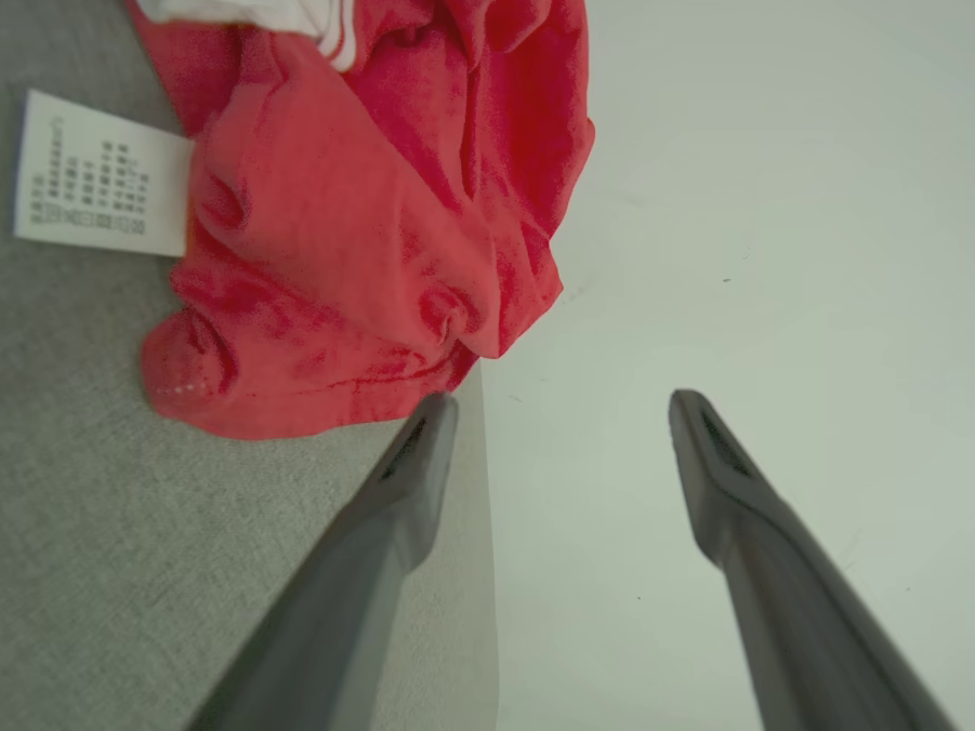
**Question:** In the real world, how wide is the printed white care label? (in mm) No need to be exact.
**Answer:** 32

